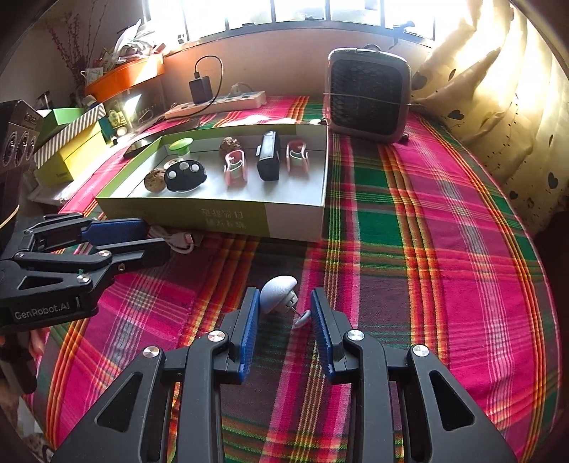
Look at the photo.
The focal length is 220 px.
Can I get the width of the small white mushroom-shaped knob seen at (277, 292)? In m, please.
Something like 0.019 metres.
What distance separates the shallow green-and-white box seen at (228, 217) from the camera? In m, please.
Maybe 0.155 metres.
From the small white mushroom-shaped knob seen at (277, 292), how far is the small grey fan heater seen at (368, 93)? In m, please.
It's about 0.260 metres.
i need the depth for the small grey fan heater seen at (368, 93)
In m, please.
Approximately 0.216 metres.
